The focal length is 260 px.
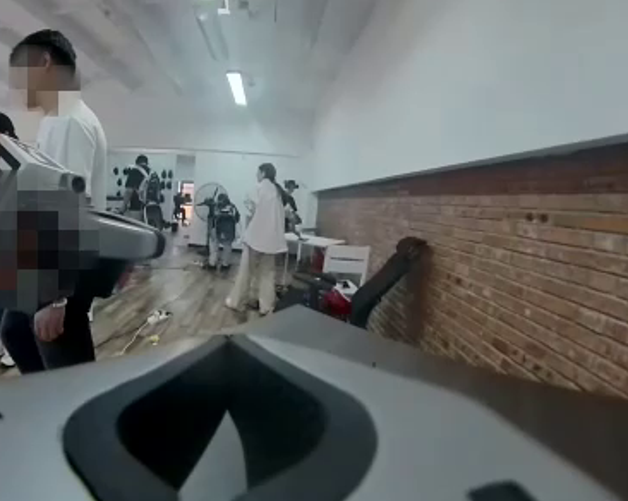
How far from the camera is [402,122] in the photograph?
1.787 m

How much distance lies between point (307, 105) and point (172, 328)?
15.680 feet

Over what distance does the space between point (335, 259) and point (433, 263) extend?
876mm

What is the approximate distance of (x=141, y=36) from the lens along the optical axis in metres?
2.442

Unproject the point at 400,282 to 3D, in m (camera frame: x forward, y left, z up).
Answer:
(2.045, -0.656, -0.243)

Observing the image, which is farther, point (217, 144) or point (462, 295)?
point (217, 144)

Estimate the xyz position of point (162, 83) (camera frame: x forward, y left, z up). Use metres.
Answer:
(4.422, 3.278, 3.864)

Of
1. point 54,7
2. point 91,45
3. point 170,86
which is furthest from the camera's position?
point 170,86

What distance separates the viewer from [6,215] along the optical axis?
0.114 m

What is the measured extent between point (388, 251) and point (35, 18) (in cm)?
561.2

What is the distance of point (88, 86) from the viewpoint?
150.55 inches

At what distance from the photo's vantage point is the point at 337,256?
2351mm

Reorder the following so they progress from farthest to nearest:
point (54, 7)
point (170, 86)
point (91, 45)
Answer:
point (170, 86)
point (91, 45)
point (54, 7)

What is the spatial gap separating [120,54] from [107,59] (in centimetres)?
34.2

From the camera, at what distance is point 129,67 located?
11.615 feet

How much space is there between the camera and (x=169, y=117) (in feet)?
15.425

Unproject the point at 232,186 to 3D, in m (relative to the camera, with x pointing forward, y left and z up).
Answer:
(5.242, 1.709, 1.381)

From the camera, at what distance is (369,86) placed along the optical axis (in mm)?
2338

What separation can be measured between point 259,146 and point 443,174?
4.404 m

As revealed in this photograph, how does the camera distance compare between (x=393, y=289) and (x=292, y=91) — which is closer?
(x=393, y=289)

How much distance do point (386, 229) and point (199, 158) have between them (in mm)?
4458

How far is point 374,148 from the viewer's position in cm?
229.1

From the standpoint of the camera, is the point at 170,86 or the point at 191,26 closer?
the point at 191,26
